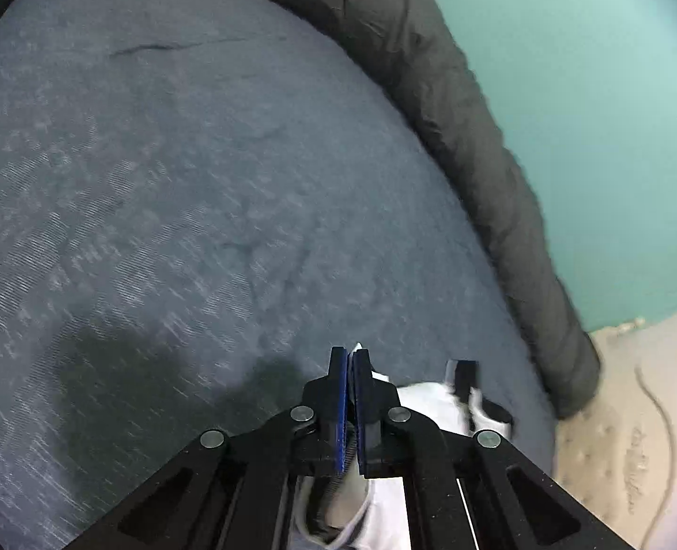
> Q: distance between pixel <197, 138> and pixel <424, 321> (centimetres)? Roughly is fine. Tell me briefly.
Approximately 31 centimeters.
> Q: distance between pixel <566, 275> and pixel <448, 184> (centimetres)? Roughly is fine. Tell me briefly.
Approximately 80 centimeters.
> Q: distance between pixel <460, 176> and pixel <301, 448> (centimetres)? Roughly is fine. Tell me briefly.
Approximately 64 centimeters.
